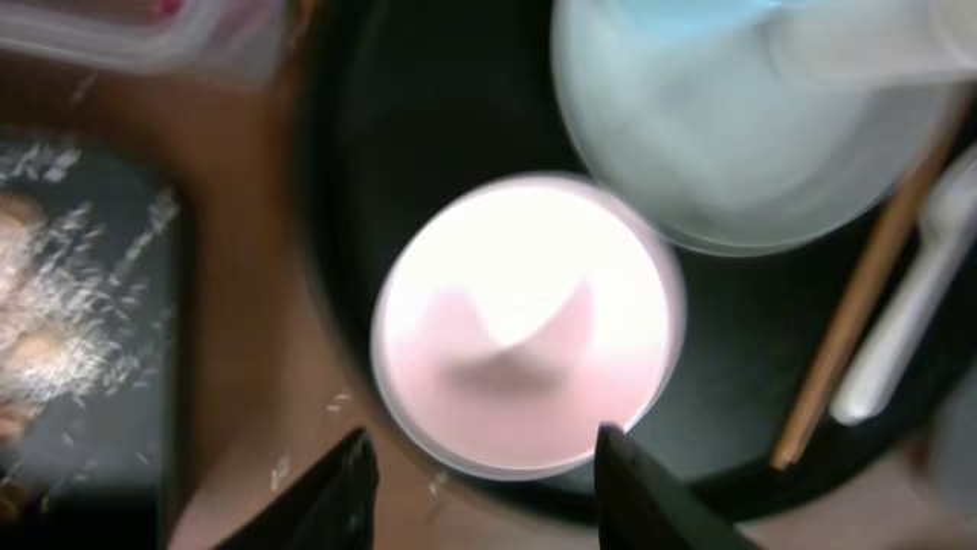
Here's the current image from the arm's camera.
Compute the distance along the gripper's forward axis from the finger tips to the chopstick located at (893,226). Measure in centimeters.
approximately 16.9cm

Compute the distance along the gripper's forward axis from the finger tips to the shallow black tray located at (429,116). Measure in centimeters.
approximately 15.9cm

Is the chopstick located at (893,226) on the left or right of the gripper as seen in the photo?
right

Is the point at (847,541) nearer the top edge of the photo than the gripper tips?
no

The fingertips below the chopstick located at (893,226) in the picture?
yes

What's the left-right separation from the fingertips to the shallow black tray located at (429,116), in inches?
1.0in to the left

